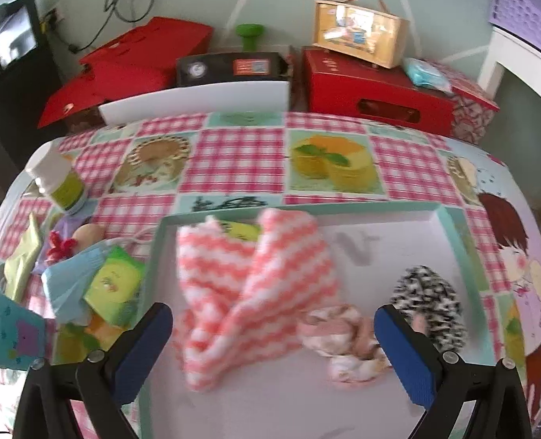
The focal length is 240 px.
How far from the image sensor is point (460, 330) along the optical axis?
132 mm

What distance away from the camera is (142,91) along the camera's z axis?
0.387m

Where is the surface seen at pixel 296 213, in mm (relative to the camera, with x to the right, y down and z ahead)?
(22, -5, 202)

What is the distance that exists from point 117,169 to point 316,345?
34.6cm

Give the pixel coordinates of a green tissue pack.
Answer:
(115,285)

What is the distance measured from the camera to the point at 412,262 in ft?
0.689

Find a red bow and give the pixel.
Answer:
(59,247)

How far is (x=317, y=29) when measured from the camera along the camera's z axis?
0.443 m

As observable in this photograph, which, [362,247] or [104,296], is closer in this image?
[104,296]

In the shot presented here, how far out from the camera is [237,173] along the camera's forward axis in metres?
0.284

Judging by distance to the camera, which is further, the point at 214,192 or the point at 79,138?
the point at 79,138

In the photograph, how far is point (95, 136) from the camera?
1.192ft

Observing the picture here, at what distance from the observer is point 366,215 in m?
0.231

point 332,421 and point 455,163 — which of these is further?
point 455,163

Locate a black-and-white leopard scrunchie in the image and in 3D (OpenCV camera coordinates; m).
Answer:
[430,302], at (0.123, 0.062, 0.148)

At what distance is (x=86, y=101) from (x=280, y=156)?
51.6 cm

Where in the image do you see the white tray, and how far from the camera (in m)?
(345, 420), 0.131 m

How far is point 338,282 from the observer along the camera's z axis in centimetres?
20.2

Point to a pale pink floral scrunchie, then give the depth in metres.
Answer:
(345,340), 0.144 metres

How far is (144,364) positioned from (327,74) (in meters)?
0.483

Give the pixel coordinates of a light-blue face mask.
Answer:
(69,286)

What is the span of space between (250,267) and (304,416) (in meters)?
0.126

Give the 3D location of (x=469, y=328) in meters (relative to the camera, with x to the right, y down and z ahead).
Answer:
(0.195, 0.103, 0.158)
